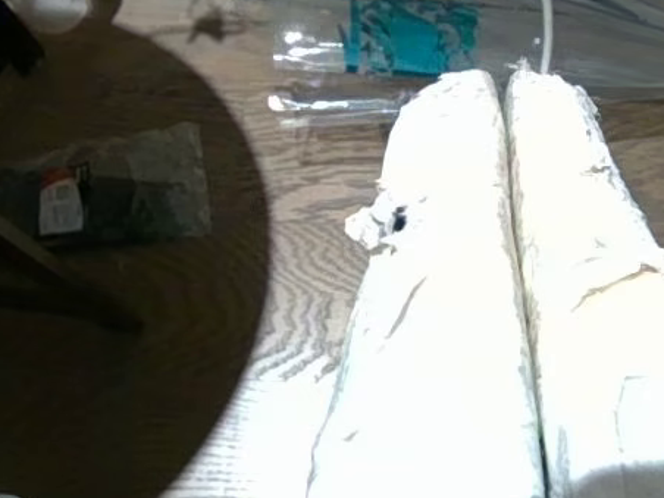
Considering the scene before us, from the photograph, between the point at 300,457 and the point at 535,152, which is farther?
the point at 300,457

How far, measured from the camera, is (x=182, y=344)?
0.779m

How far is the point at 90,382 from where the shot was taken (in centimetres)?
77.7

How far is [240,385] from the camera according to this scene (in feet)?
2.502

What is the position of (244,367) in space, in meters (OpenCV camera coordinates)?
(-0.067, 0.091, 0.767)

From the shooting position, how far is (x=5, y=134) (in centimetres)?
86.0

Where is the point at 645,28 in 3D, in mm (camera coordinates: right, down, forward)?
(242, -170, 704)

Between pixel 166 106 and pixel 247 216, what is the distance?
5.23 inches

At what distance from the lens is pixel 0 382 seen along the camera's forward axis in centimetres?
78.5

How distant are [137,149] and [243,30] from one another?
0.146 meters

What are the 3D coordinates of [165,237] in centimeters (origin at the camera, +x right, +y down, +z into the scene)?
(-13.8, -1.2, 81.1)

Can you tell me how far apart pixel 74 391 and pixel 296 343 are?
17.6 centimetres

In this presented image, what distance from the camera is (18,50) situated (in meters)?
0.854

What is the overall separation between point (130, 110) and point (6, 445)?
294 millimetres

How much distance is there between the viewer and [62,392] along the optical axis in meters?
0.777

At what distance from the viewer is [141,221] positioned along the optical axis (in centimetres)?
81.7

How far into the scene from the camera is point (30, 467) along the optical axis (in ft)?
2.494

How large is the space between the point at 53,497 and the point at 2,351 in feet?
0.409

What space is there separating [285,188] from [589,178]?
722 millimetres
